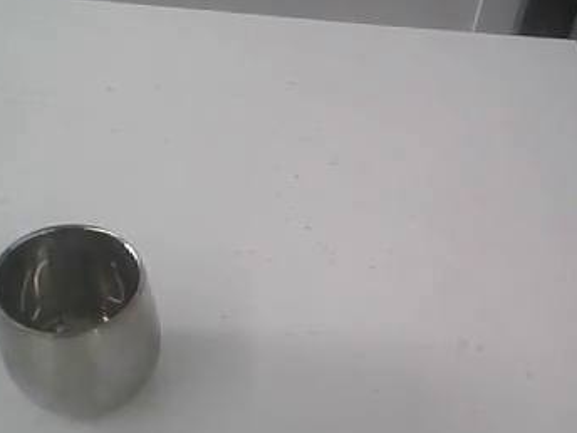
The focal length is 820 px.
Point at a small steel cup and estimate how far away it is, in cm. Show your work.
Pixel: (71, 296)
Opposite edges: (52, 226), (98, 414)
Span in the image = √((98 − 52)² + (414 − 226)²) = 194 px
Physical span ≈ 9.2 cm
Depth = focal length × physical span ÷ span in the image = 820 × 9.2 ÷ 194 = 38.9 cm
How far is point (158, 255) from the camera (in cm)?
49.2
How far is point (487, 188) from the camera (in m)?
0.56
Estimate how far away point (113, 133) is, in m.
0.55
